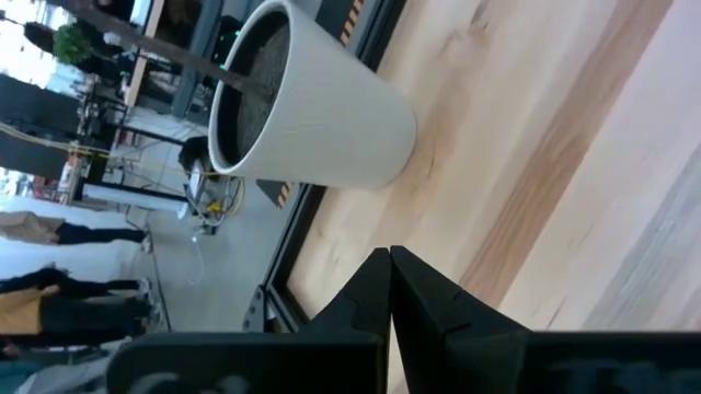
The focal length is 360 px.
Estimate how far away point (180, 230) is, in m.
3.525
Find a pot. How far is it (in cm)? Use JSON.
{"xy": [336, 137], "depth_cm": 24.8}
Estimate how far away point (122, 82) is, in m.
2.291
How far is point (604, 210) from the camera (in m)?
0.192
